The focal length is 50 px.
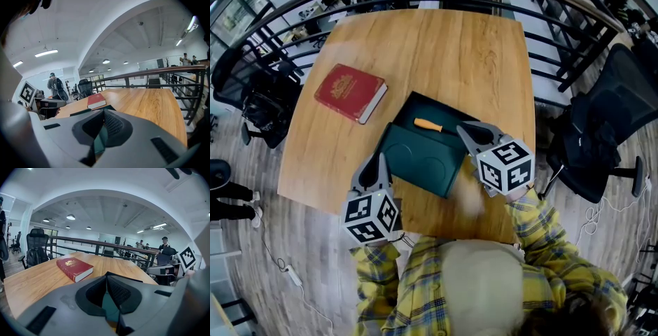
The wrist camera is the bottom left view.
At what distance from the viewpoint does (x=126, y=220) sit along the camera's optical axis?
4190 millimetres

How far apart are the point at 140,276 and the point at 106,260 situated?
435 mm

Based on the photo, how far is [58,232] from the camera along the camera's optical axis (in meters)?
4.86

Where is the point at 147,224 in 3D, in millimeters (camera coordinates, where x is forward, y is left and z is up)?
(3707, -3858, 2498)

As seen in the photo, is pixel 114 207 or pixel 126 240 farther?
pixel 126 240

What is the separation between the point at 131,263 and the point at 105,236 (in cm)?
518.0

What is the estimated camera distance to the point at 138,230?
17.623 feet

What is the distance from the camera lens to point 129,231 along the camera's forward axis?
5.60 m

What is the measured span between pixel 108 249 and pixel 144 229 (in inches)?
182.59

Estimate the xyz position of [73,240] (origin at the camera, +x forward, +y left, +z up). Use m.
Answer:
(0.965, 0.635, 0.224)

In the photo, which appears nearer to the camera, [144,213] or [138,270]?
[138,270]

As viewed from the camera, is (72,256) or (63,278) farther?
(72,256)

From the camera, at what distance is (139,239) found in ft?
18.77

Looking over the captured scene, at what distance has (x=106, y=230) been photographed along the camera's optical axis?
5415mm

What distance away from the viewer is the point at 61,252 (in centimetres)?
463.6

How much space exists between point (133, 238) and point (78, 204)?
20.241 ft

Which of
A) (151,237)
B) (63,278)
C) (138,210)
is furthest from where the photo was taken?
(151,237)

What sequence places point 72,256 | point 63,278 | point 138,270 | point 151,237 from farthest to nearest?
point 151,237, point 72,256, point 138,270, point 63,278

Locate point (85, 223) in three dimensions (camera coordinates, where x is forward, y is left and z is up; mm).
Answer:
(5166, 2101, 3151)

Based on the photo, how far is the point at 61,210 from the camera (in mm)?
2829

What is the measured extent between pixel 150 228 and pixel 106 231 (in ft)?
14.52

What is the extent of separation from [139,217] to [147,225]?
1.59 metres

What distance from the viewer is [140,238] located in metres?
5.73
